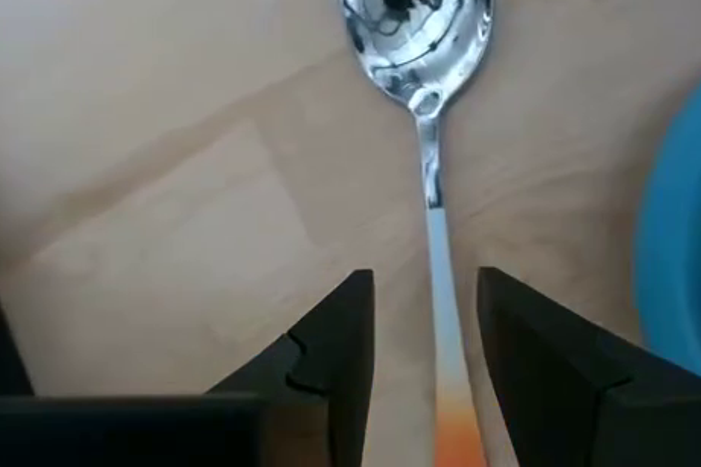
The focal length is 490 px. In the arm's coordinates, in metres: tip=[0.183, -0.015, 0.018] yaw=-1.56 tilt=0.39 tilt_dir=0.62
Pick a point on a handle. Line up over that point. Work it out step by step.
Handle: pixel (438, 262)
Going straight down, the gripper lands at: (436, 263)
Offset right in the picture: about 0.001 m
Offset up in the picture: about 0.001 m
Picture right, in the arm's axes = (cos(yaw), sin(yaw)) = (cos(-1.56), sin(-1.56)) = (0.011, -1.000)
Picture up, in the arm's axes = (-sin(yaw), cos(yaw)) = (1.000, 0.011)
Move = offset right * picture right + offset up * picture up = 0.001 * (0.011, -1.000) + 0.001 * (1.000, 0.011) = (0.001, -0.001) m
New position = tip + move = (0.183, -0.015) + (0.001, -0.001) = (0.184, -0.016) m
Length of the move = sqrt(0.001^2 + (-0.001)^2) = 0.001 m
Lined up before the move (within 0.02 m)? 0.001 < 0.02, so yes
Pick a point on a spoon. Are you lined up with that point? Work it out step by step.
Spoon: pixel (414, 3)
Going straight down, the gripper lands at: (436, 263)
Offset right in the picture: about -0.005 m
Offset up in the picture: about 0.073 m
Picture right, in the arm's axes = (cos(yaw), sin(yaw)) = (cos(-1.56), sin(-1.56)) = (0.011, -1.000)
Picture up, in the arm's axes = (-sin(yaw), cos(yaw)) = (1.000, 0.011)
Move = offset right * picture right + offset up * picture up = -0.005 * (0.011, -1.000) + 0.073 * (1.000, 0.011) = (0.073, 0.006) m
New position = tip + move = (0.183, -0.015) + (0.073, 0.006) = (0.256, -0.009) m
Length of the move = sqrt(0.073^2 + 0.006^2) = 0.073 m
Lined up (within 0.02 m)? 0.073 >= 0.02, so no
